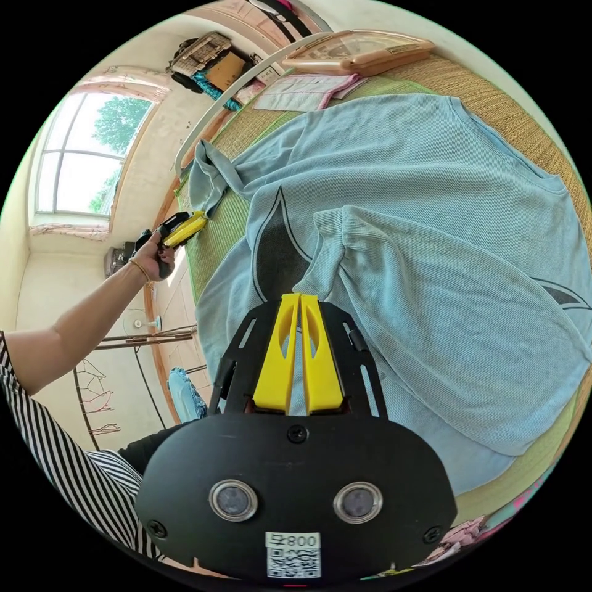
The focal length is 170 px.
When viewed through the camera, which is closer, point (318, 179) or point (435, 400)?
point (435, 400)

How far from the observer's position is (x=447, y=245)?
0.144 metres

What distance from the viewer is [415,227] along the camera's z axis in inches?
6.34

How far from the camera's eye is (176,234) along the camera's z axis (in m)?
0.337

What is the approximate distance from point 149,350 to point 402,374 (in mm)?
3559

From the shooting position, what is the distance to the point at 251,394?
6.1 cm

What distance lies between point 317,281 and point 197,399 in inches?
26.13

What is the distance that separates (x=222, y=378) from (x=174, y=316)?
232.9 cm

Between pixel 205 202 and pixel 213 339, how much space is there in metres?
0.363

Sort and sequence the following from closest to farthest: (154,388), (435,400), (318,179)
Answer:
(435,400) → (318,179) → (154,388)

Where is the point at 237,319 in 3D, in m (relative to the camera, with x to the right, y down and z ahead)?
(-0.113, 0.034, 0.309)

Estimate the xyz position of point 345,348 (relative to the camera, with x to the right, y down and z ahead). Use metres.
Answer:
(0.023, 0.023, 0.080)

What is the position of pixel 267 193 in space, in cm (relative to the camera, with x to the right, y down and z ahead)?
(-4.9, -17.2, 24.7)

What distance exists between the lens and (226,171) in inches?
11.95

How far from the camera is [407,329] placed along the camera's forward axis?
173 millimetres

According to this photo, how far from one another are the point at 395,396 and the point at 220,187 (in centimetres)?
53.5

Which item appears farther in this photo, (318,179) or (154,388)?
(154,388)

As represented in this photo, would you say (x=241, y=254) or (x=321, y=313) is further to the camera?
(x=241, y=254)

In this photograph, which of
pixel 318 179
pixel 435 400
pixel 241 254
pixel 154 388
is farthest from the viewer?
pixel 154 388

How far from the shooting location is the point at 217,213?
0.376 metres

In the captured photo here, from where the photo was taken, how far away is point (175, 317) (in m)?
1.828

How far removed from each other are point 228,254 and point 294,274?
16.4 centimetres

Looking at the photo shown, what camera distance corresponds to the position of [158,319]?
2.220 meters
